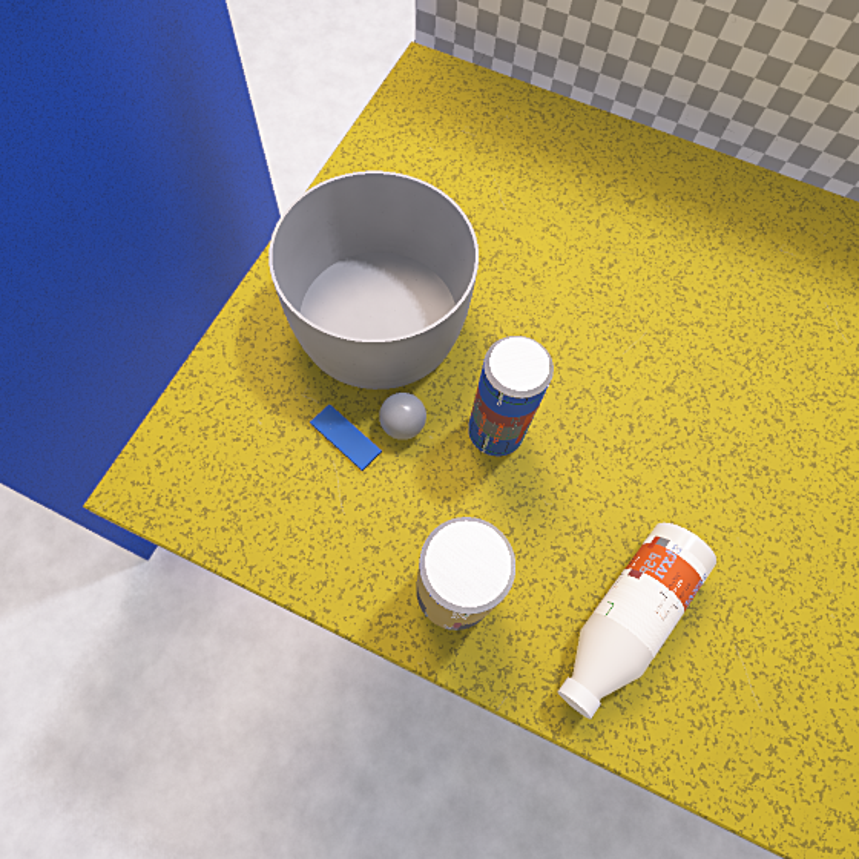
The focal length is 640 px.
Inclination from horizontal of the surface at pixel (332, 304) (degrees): 0 degrees
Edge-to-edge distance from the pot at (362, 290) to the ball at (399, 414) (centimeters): 1.4 cm
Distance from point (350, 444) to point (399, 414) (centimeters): 5.9 cm
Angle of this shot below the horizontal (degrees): 67 degrees
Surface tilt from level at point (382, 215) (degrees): 86 degrees
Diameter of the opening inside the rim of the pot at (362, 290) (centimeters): 17.5 cm
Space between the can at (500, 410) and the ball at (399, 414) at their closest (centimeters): 4.0 cm
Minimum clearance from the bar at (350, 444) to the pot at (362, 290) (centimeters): 2.6 cm
